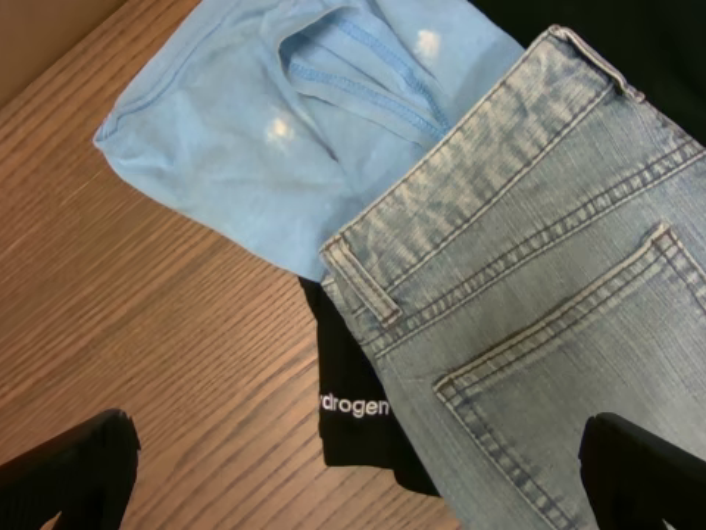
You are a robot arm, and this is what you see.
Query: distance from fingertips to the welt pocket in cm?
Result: approximately 18.1 centimeters
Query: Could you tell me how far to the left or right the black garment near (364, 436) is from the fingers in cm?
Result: right by 0.3 centimeters
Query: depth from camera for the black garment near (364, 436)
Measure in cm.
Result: approximately 25.9 centimeters
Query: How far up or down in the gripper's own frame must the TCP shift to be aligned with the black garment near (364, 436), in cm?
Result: down by 12.2 centimeters
